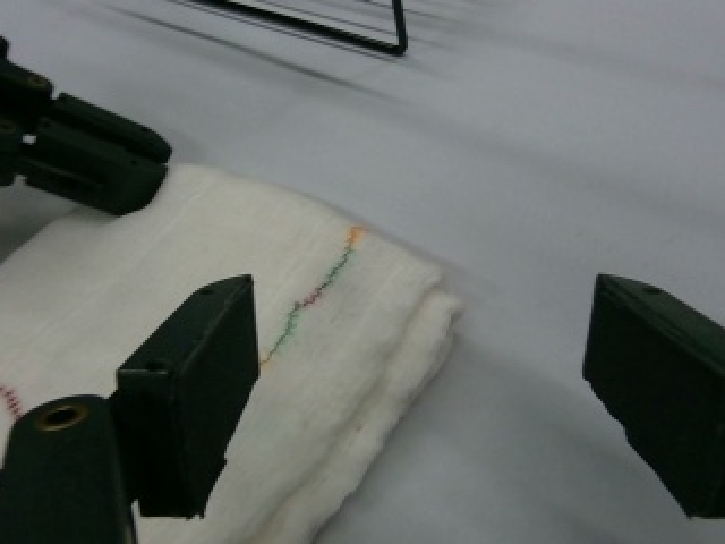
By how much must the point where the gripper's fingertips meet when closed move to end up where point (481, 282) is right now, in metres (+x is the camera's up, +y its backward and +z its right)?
(0.003, -0.037, 0.024)

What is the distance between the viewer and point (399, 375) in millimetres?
130

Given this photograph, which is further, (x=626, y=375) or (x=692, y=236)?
(x=692, y=236)

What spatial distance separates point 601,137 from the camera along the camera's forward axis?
17.2 centimetres

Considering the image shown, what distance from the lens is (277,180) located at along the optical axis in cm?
19.1

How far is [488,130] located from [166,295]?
127 mm

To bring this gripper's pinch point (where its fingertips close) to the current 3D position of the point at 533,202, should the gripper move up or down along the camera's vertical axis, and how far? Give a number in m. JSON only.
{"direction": "up", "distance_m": 0.029}

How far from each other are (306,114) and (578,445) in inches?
6.37

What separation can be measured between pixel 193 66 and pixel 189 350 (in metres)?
0.221

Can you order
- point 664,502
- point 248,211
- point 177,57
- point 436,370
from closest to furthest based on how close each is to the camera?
1. point 664,502
2. point 436,370
3. point 248,211
4. point 177,57

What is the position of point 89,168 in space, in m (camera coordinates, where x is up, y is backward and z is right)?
(0.034, -0.166, -0.091)

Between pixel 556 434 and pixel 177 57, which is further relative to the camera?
pixel 177 57

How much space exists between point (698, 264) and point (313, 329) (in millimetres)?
112

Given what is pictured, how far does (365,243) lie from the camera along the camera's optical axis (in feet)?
0.477

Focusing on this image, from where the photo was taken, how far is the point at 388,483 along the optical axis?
0.123 meters

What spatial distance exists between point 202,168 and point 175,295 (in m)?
0.056

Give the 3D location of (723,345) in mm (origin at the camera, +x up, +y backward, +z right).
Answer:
(-10, -66, 50)

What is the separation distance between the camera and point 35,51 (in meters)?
0.292

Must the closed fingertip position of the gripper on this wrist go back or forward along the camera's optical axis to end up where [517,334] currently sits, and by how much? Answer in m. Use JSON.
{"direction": "forward", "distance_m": 0.026}

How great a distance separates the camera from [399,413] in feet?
0.424

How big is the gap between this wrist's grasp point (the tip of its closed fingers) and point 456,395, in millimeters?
36

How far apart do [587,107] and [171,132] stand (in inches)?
6.86

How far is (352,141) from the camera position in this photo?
0.195 metres

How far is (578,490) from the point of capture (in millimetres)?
114

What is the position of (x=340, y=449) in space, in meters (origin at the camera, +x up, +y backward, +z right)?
(-0.045, -0.126, -0.005)

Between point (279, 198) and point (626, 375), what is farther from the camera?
point (279, 198)

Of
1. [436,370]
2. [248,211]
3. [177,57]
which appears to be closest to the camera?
[436,370]
